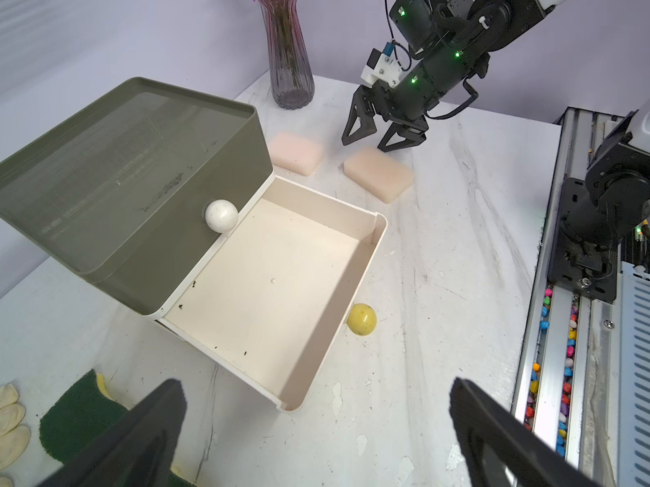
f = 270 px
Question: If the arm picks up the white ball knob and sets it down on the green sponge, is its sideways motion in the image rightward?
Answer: no

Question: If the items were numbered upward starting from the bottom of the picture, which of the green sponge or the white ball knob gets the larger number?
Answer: the white ball knob

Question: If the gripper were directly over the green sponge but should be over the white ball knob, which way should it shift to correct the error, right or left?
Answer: right

